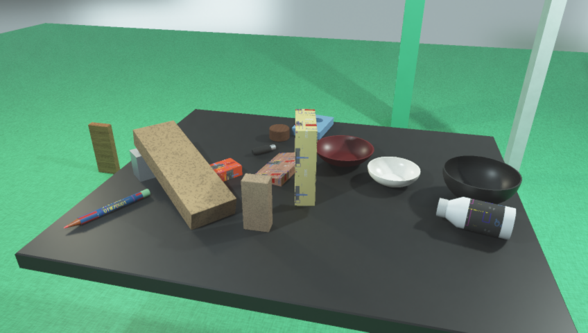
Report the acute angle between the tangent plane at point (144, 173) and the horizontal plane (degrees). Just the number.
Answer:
90
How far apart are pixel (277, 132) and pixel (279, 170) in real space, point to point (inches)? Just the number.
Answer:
6.3
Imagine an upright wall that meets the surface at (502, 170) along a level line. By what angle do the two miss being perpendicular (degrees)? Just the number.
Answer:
76
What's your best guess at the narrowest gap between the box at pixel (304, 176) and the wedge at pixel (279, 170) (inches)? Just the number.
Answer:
0.4
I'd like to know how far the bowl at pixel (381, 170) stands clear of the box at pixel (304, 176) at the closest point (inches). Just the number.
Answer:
4.1
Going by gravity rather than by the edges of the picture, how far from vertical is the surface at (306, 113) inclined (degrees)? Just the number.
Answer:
90
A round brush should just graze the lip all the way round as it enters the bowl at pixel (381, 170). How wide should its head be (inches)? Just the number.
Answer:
3.7
